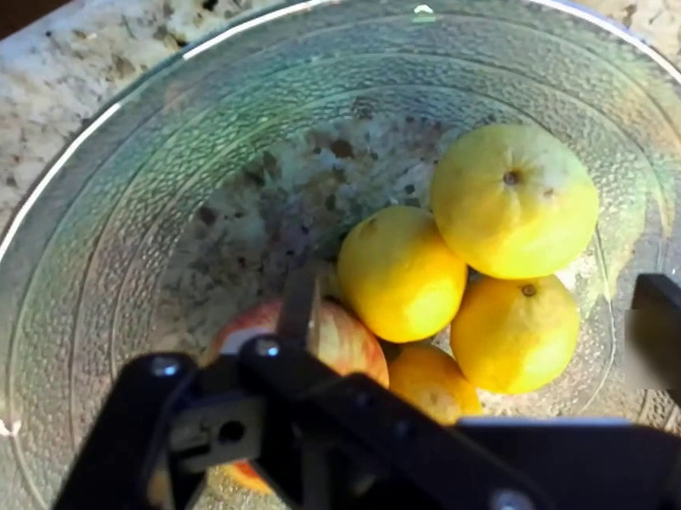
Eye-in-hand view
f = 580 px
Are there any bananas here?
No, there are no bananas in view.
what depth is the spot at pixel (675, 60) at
29 cm
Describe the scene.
A clear glass bowl sits on a speckled stone countertop. It holds several round yellow and orange fruits and a red-and-yellow fruit that looks like an apple. Black gripper parts cover some of the lower part of the view.
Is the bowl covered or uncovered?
The bowl is uncovered.
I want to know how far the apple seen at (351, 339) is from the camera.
24 cm
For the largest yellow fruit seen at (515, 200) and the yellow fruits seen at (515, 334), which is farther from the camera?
the yellow fruits
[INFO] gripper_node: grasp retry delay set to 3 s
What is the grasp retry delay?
3 s
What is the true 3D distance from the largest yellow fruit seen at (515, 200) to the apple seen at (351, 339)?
9 cm
